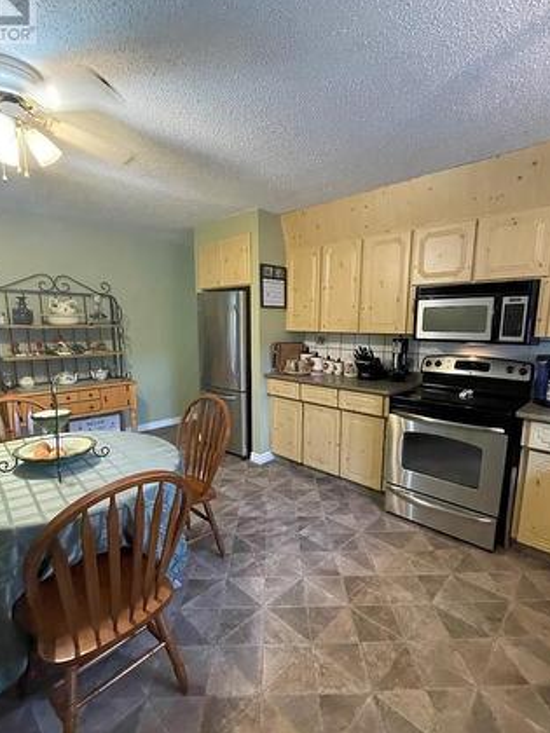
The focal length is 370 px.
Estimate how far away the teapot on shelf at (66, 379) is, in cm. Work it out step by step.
Endpoints: (52, 379), (77, 380)
Real size ≈ 24.7 cm
Size in pixels = √((77 − 52)² + (380 − 379)²) = 25 px
Depth = focal length × real size ÷ size in pixels = 370 × 24.7 ÷ 25 = 365.6 cm
